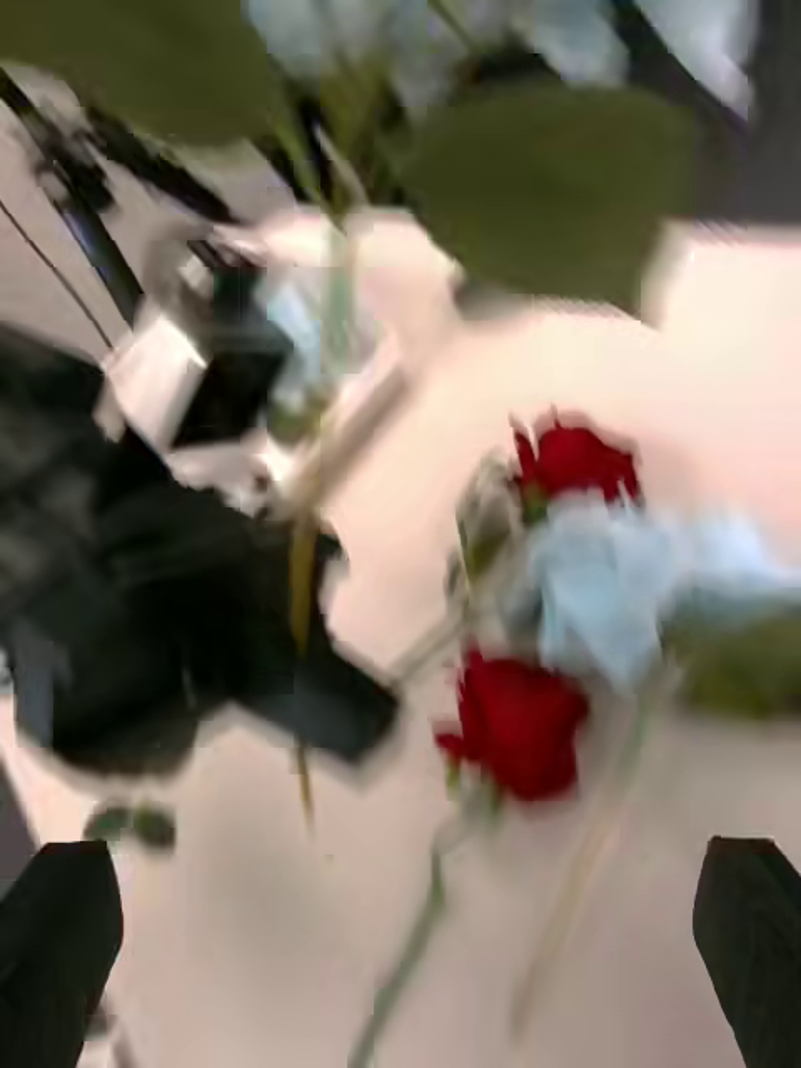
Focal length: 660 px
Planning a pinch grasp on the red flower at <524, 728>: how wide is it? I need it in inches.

Around 2.7 in across.

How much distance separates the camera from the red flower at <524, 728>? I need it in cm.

Close to 34.1 cm.

